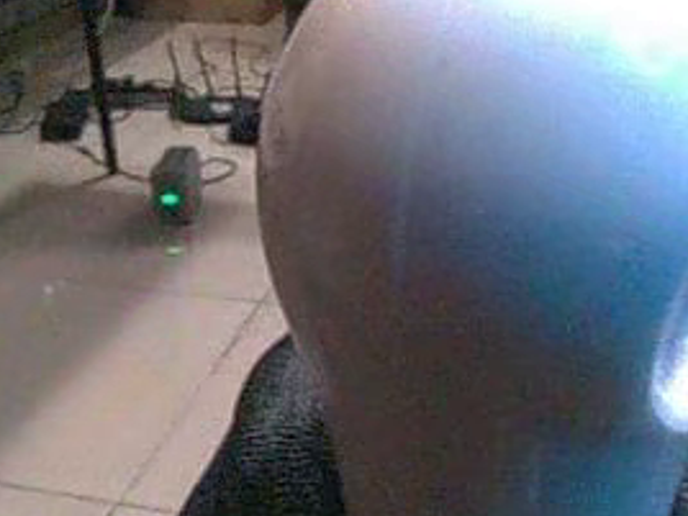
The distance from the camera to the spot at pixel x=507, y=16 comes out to six centimetres.
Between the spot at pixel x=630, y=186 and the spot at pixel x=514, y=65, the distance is one centimetre.
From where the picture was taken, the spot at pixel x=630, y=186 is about six centimetres away.
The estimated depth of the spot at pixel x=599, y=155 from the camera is six centimetres.
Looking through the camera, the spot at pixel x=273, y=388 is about seven centimetres away.
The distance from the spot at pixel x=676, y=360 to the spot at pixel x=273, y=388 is three centimetres.
